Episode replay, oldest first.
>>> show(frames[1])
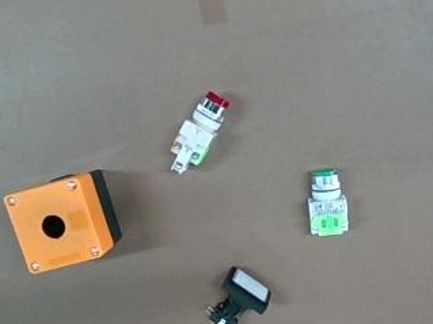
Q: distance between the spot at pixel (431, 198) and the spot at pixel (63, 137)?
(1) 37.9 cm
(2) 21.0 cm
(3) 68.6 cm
1

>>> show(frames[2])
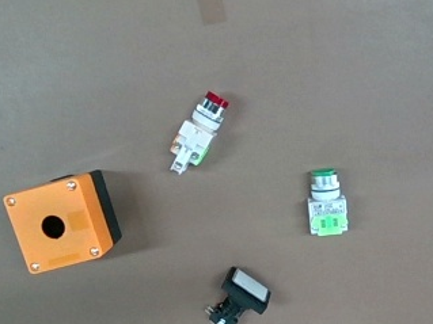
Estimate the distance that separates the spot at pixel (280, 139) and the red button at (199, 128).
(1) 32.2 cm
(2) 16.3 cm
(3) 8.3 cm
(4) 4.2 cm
3

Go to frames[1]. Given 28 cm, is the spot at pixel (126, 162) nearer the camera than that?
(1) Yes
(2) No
2

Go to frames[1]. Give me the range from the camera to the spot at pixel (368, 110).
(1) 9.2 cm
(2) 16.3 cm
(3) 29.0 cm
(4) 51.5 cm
4

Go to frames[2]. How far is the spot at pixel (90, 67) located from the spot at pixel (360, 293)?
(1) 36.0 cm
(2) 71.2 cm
1

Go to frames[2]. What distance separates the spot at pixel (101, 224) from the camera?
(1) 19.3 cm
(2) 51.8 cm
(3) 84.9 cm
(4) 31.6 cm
2

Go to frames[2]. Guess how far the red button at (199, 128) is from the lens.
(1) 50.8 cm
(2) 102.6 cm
1

